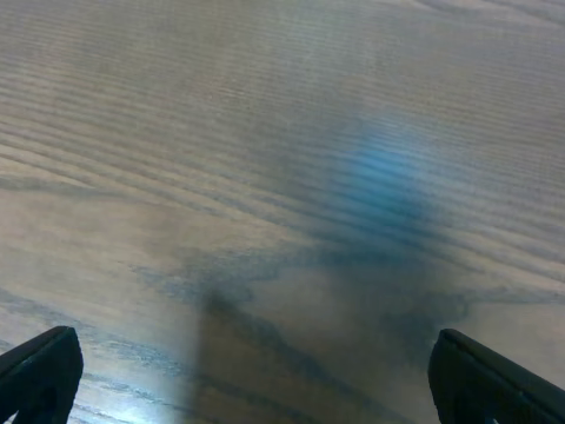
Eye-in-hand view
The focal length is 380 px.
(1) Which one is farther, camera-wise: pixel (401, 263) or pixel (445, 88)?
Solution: pixel (445, 88)
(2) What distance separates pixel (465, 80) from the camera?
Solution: roughly 0.244 m
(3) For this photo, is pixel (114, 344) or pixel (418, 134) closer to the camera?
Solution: pixel (114, 344)
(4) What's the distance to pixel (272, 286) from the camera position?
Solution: roughly 0.189 m
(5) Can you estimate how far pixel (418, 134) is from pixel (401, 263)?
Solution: roughly 0.079 m
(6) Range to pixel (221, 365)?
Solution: roughly 0.174 m
